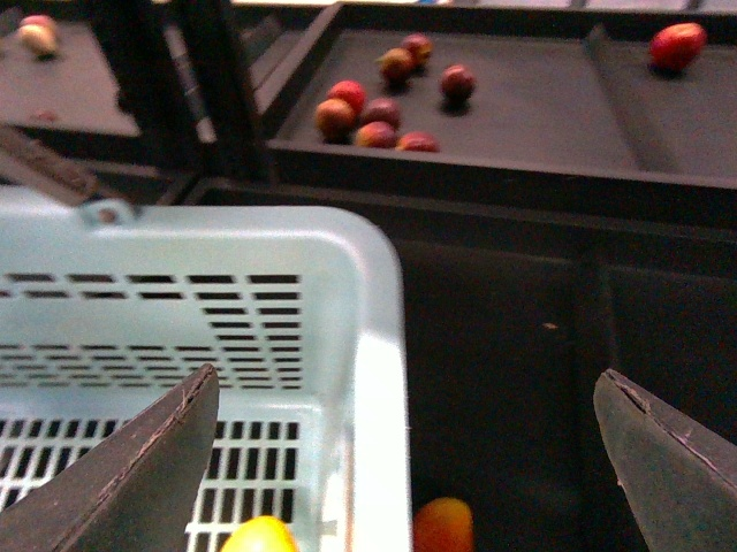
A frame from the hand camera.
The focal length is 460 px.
Which object has the greater depth, the basket at (380, 334) or point (382, 498)?
A. the basket at (380, 334)
B. point (382, 498)
A
Okay, how far behind point (204, 434) does point (153, 263) sit?
A. 63 mm
B. 30 mm
C. 130 mm
C
Would you say point (275, 392) sits under 600 mm away from the camera?
A. No
B. Yes
B
Depth comparison between point (93, 271) and point (659, 439): which is farther?
A. point (659, 439)
B. point (93, 271)
B
More than 200 mm between the camera and point (161, 427)?
A. No
B. Yes
A
I want to know how far the basket at (380, 334) is from point (275, 392).
A. 197 mm
B. 136 mm
C. 94 mm
D. 285 mm
A
